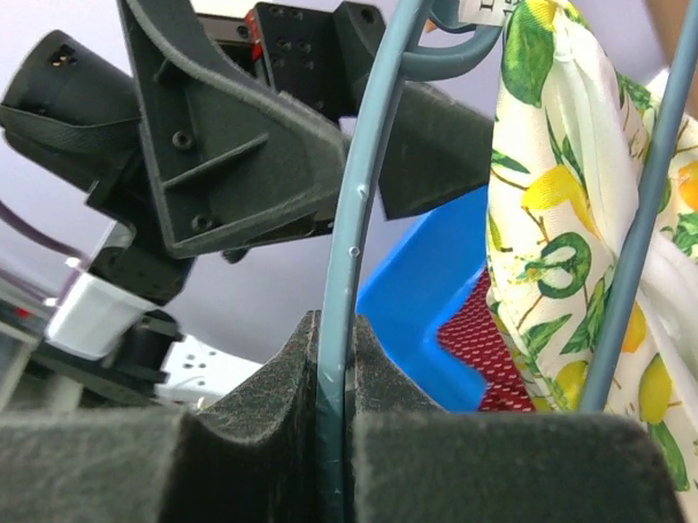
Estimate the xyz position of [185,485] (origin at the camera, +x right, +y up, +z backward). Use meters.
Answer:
(-0.011, -0.016, -0.034)

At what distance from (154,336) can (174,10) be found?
0.410m

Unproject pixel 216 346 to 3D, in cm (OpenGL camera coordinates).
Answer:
(-22.3, -14.3, -84.4)

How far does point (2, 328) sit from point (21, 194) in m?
2.006

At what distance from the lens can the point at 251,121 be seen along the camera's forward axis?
14.9 centimetres

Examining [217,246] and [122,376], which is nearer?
[217,246]

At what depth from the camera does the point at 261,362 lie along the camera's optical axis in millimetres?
885

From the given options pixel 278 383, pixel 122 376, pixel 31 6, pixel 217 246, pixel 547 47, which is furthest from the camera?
pixel 31 6

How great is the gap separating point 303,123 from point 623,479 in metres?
0.116

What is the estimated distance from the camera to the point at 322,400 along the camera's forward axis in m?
0.095

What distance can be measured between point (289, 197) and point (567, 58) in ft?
0.259

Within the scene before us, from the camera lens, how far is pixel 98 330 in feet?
1.399

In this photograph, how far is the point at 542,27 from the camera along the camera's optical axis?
0.114 meters

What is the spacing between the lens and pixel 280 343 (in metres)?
0.871

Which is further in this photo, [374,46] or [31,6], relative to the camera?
[31,6]

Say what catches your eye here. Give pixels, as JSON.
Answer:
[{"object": "teal wire hanger", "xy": [355, 223]}]

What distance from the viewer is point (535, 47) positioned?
0.379 feet

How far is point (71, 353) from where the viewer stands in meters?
0.459
